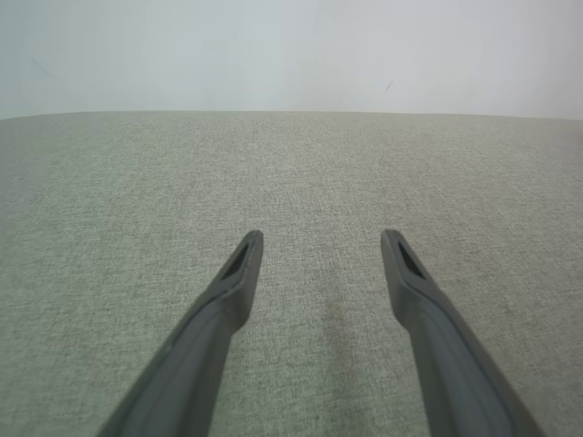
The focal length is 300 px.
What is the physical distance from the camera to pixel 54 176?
227mm

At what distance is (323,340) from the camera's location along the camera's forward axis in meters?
0.137

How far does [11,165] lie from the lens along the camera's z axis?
243 mm

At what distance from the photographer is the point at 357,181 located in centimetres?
22.6

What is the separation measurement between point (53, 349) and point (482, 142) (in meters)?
0.382

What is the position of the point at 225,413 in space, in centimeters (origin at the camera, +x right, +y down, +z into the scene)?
(-2.6, 7.6, 11.8)

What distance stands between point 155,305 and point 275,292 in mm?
58

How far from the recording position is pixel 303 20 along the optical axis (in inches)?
18.01

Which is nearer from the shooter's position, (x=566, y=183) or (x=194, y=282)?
(x=194, y=282)

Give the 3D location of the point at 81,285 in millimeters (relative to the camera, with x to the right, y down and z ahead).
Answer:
(-106, 34, 155)

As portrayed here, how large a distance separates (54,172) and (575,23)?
0.852m

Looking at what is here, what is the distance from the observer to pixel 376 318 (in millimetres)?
144

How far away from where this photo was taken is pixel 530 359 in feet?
0.432

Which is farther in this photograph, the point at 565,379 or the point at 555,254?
the point at 555,254

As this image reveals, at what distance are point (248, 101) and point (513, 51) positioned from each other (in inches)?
20.54

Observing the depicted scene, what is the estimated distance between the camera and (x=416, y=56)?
51.0 cm

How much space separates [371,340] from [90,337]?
0.126 meters

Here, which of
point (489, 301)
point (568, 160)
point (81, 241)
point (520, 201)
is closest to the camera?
point (489, 301)

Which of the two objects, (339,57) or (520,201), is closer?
(520,201)

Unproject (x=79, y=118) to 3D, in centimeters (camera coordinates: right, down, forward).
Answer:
(-23.4, -11.0, 33.3)

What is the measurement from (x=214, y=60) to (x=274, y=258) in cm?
43.2

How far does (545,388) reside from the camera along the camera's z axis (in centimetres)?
12.4

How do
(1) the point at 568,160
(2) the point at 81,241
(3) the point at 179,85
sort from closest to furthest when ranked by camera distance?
(2) the point at 81,241 < (1) the point at 568,160 < (3) the point at 179,85
